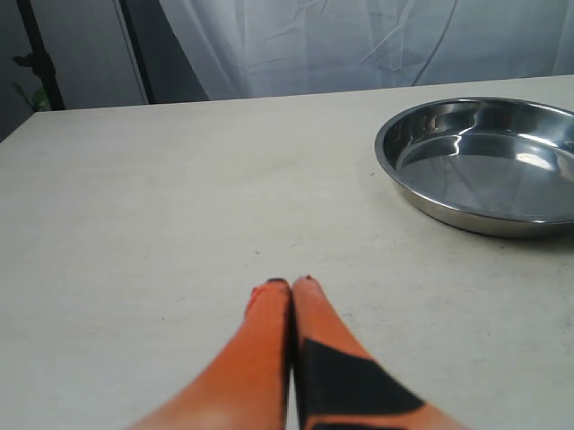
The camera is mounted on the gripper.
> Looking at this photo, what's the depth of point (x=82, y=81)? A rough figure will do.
I'd estimate 1038 millimetres.
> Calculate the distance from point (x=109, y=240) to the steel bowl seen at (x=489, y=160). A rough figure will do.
Best guess: 421 millimetres.
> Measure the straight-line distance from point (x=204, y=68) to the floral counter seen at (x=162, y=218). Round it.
No floral counter in view, so I can't say.
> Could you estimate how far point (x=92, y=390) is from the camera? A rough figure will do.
It's about 299 millimetres away.
